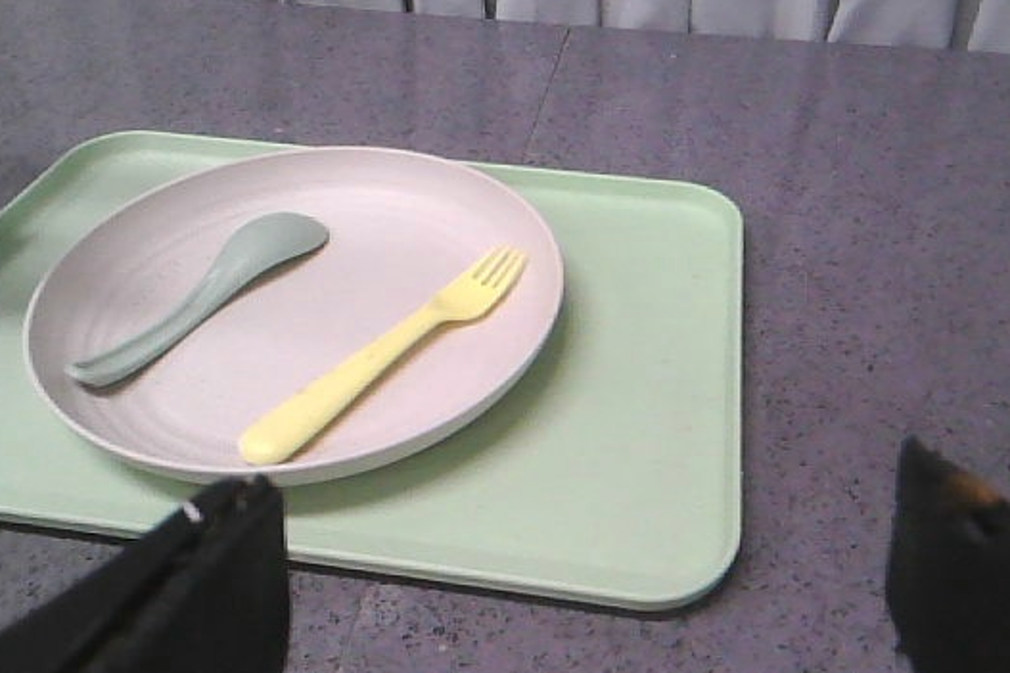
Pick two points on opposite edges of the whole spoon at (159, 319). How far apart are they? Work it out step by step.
Real size ≈ 13.3 cm
Edges: (73, 379), (308, 217)
Size in pixels = √((308 - 73)² + (379 - 217)²) = 285 px
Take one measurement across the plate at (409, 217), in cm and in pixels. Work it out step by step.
Real size ≈ 21.8 cm
Edges: (32, 378), (560, 256)
Size in pixels = √((560 - 32)² + (378 - 256)²) = 542 px
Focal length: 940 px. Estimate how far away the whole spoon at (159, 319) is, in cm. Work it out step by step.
Depth = focal length × real size / size in pixels = 940 × 13.3 / 285 = 43.9 cm
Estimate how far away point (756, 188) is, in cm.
53.7
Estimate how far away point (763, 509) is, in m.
0.36
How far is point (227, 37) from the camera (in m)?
0.70
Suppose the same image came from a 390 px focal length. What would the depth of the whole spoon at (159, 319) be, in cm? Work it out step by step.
Depth = focal length × real size / size in pixels = 390 × 13.3 / 285 = 18.2 cm
